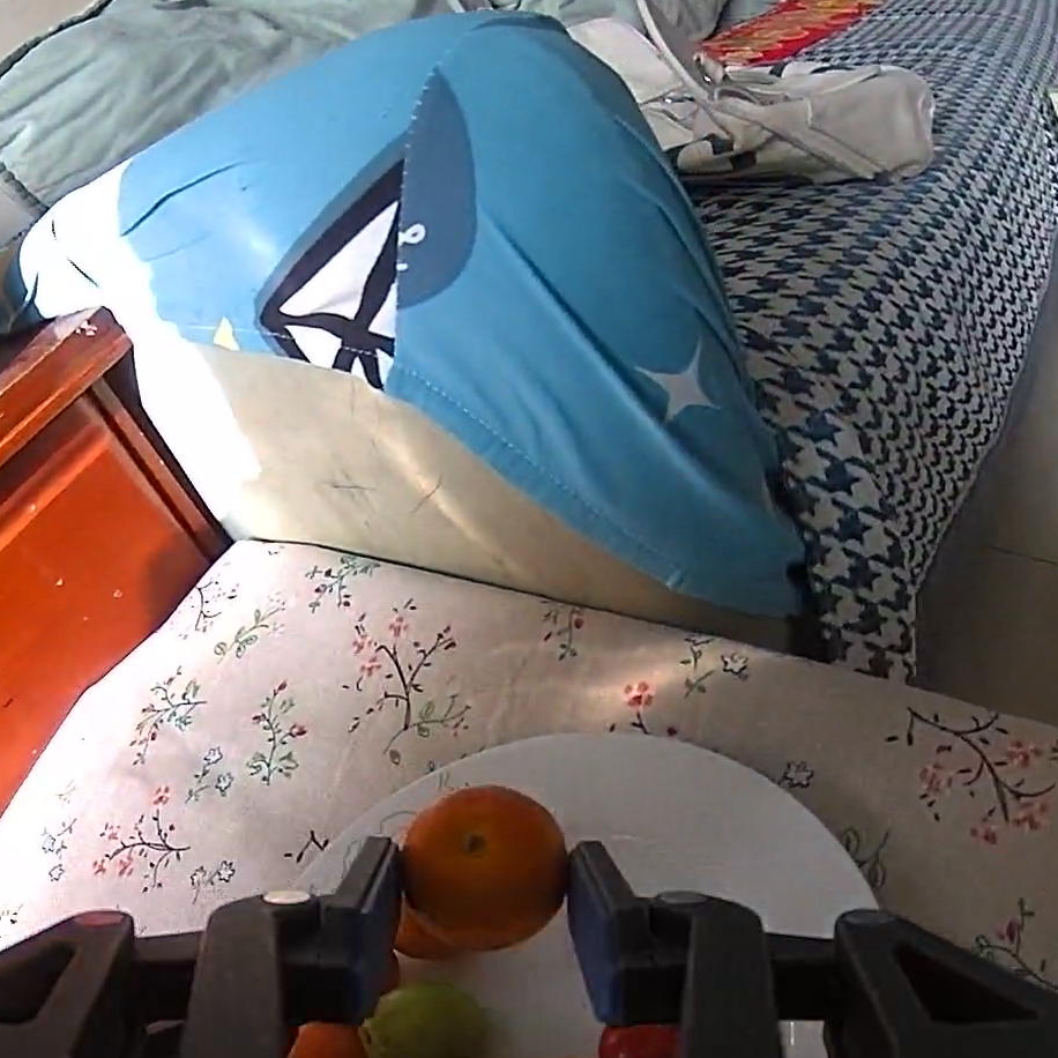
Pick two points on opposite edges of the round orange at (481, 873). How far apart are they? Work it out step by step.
Actual size ≈ 2.9 cm
Edge pixels: (480, 952), (483, 786)
Size in the image = √((483 − 480)² + (952 − 786)²) = 166 px
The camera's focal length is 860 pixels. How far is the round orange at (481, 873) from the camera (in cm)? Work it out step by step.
Distance from the camera = focal length × actual size ÷ size in the image = 860 × 2.9 ÷ 166 = 15.0 cm
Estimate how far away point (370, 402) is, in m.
0.314
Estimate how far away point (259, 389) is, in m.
0.356
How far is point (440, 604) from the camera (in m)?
0.361
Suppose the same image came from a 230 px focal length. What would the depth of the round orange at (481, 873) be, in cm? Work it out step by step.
Distance from the camera = focal length × actual size ÷ size in the image = 230 × 2.9 ÷ 166 = 4.0 cm
